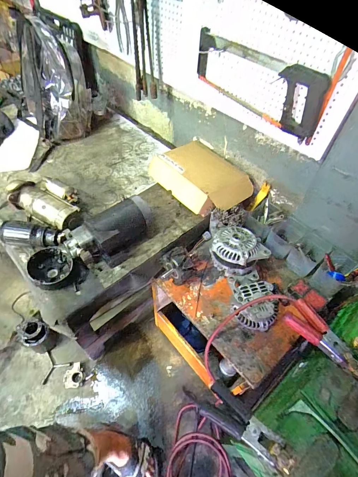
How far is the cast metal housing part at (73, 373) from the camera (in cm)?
108.3
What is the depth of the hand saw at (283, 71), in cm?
70.5
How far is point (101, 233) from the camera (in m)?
0.72
